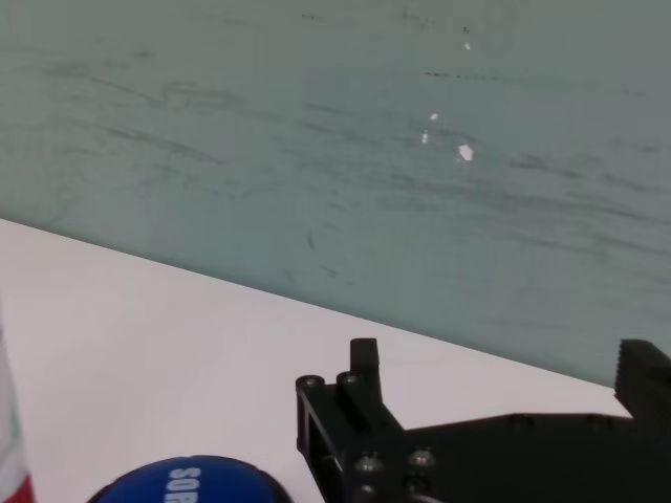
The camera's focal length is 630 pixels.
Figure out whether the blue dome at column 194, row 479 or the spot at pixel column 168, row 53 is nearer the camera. the blue dome at column 194, row 479
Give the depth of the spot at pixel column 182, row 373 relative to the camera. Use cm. 36.8 cm
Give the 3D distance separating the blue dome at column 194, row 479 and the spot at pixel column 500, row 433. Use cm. 14.3 cm
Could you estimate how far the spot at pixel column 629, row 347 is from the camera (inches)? 6.5 in
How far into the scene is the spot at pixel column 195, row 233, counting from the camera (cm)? 49.8 cm
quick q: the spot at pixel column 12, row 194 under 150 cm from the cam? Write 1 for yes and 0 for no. 1
